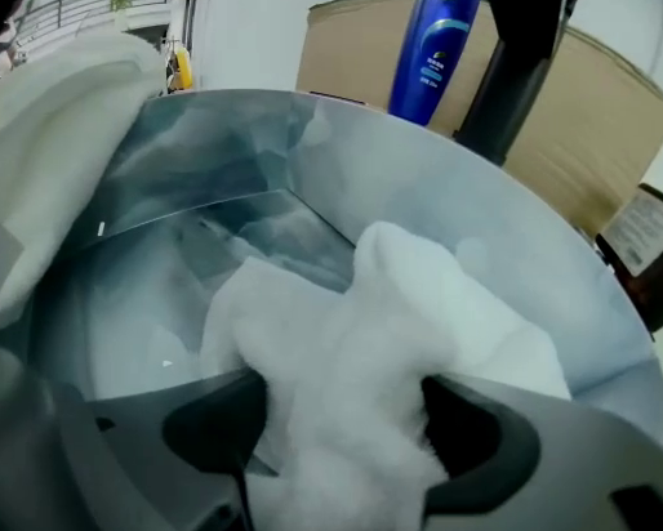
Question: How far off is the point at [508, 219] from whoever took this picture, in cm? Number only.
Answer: 9.2

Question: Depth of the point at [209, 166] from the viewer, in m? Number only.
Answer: 0.192

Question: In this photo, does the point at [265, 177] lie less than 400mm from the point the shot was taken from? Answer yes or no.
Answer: yes

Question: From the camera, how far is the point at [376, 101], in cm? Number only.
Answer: 24.2

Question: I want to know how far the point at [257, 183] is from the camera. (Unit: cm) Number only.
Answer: 24.7

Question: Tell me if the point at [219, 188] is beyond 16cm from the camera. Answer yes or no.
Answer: yes

